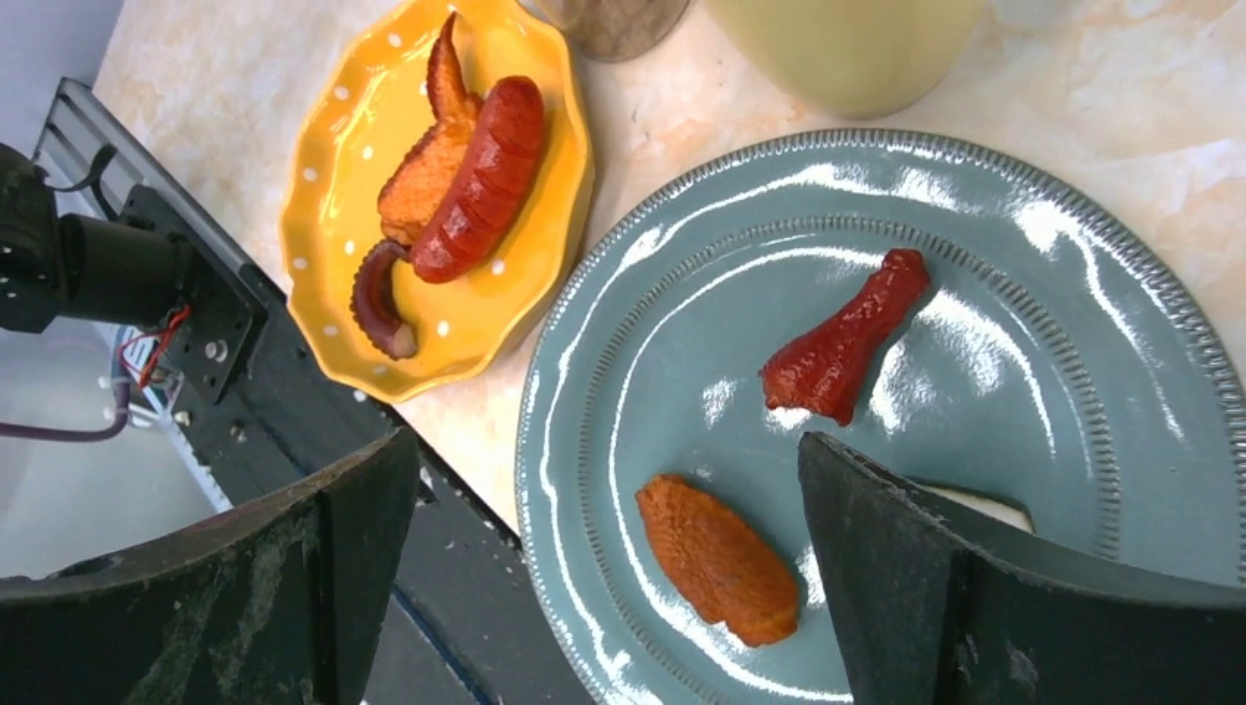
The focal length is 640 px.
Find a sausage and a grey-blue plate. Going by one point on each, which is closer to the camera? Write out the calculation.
Sausage: pixel (482, 204), depth: about 26.2 cm
Grey-blue plate: pixel (1052, 395), depth: about 17.7 cm
Comparison: 17.7 < 26.2
Answer: grey-blue plate
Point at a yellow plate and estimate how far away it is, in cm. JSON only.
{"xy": [473, 315], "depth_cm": 28.7}
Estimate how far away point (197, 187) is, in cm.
43.8
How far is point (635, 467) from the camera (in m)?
0.241
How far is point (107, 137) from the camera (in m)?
0.511
